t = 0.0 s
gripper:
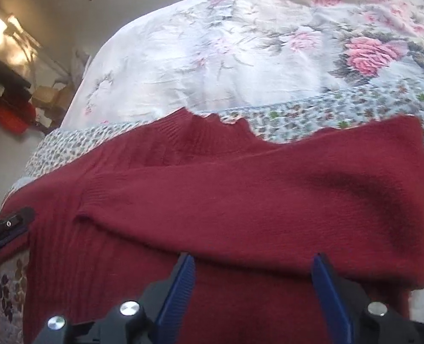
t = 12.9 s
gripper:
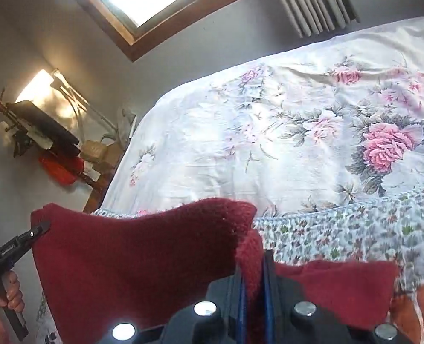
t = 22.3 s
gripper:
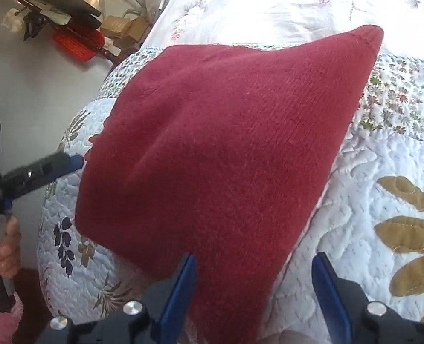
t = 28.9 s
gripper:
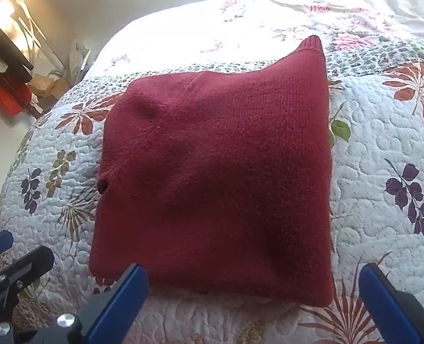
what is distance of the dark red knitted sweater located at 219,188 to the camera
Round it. ~22 centimeters
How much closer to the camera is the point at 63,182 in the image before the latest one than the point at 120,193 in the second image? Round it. 74 centimeters
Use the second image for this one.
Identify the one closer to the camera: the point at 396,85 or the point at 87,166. The point at 396,85
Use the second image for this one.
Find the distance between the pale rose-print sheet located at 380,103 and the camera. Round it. ~53 centimeters
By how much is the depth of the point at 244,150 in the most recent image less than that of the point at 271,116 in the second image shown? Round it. 57 centimeters
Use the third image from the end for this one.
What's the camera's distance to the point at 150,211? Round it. ~89 centimeters
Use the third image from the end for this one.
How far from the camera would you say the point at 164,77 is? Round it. ~212 centimeters
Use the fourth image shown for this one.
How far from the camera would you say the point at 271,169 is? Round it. ~20 centimeters
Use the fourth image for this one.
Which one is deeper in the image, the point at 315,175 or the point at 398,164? The point at 398,164
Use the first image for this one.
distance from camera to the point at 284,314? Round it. ~14 centimeters
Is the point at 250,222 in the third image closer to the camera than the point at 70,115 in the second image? Yes
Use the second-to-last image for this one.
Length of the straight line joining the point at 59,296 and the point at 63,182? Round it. ~19 centimeters
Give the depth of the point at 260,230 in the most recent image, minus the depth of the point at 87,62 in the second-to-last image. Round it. -196 centimeters
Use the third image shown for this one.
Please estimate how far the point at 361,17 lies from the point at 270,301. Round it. ~56 centimeters
